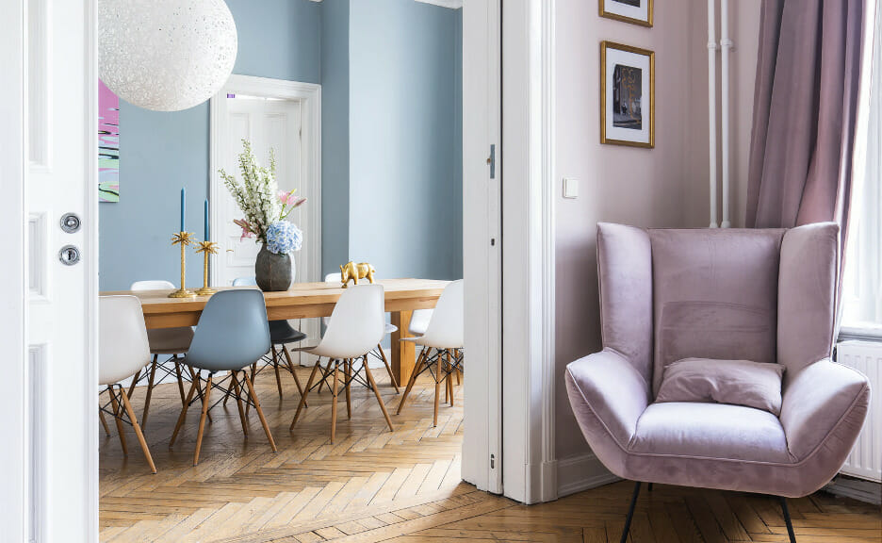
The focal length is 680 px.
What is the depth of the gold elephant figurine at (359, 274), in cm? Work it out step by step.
Edges: (340, 272), (375, 272)
Actual size ≈ 19.7 cm
Size in the image = 375 - 340 = 35 px
Distance from the camera = focal length * actual size / size in the image = 680 * 19.7 / 35 = 382.7 cm
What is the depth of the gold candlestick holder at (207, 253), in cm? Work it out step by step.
Edges: (208, 240), (204, 295)
Actual size ≈ 27.0 cm
Size in the image = sqrt((208 - 204)^2 + (295 - 240)^2) = 55 px
Distance from the camera = focal length * actual size / size in the image = 680 * 27.0 / 55 = 333.8 cm
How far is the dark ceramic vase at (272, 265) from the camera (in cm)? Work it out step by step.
Edges: (265, 244), (265, 291)
Actual size ≈ 24.1 cm
Size in the image = 291 - 244 = 47 px
Distance from the camera = focal length * actual size / size in the image = 680 * 24.1 / 47 = 348.7 cm
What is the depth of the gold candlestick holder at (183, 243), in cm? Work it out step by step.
Edges: (181, 230), (181, 298)
Actual size ≈ 32.1 cm
Size in the image = 298 - 230 = 68 px
Distance from the camera = focal length * actual size / size in the image = 680 * 32.1 / 68 = 321.0 cm
